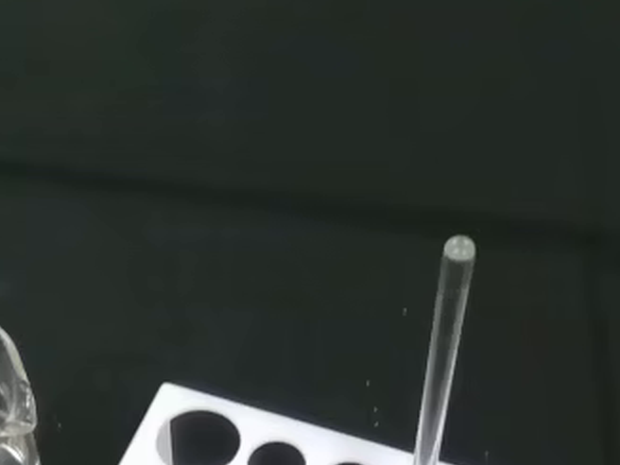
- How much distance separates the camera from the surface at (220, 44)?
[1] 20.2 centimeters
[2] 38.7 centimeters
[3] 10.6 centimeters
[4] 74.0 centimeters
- [4]
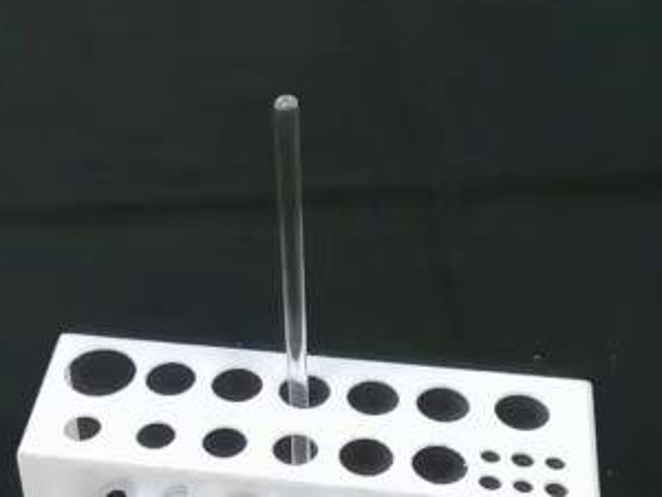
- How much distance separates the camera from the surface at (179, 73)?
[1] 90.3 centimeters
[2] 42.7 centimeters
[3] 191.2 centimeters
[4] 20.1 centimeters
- [1]
